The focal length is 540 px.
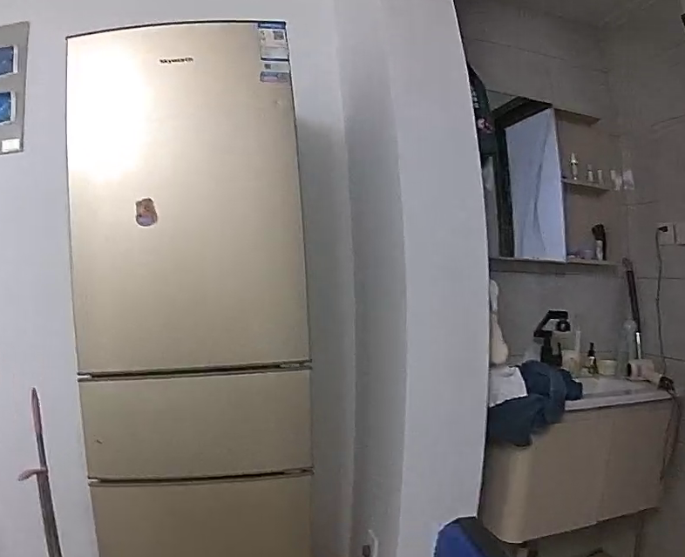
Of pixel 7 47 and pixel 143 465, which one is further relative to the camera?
pixel 7 47

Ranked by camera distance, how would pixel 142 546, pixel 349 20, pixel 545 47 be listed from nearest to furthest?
pixel 142 546
pixel 349 20
pixel 545 47

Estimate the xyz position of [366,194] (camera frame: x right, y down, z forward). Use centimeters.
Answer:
(7.7, -24.9, 159.4)

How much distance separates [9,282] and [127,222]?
2.285ft

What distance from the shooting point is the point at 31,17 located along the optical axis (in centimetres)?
150.3

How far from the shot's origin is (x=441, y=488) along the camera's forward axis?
1.342 meters

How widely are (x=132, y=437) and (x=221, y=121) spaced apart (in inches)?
29.00

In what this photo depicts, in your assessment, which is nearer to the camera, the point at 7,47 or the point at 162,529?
the point at 162,529

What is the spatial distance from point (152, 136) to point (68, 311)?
0.719 metres

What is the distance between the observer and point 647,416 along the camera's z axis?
148.9cm

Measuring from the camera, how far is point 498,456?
4.697ft

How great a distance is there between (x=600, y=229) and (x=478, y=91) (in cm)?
88.0

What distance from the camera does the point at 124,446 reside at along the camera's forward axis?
107.0 centimetres

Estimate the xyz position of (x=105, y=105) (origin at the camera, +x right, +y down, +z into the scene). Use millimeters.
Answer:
(-508, -409, 1085)

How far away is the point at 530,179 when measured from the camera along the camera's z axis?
1.964 metres

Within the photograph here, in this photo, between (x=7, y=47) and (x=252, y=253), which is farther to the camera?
(x=7, y=47)

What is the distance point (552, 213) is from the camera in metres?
1.945

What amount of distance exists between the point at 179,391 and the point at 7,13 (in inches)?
59.59

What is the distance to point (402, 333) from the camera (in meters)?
1.358

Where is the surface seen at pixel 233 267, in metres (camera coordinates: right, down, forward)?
(-0.235, -0.026, 1.143)

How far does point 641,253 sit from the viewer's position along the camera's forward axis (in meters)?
1.965

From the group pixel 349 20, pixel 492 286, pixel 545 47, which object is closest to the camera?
pixel 492 286

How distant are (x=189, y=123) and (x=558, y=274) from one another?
1.438m
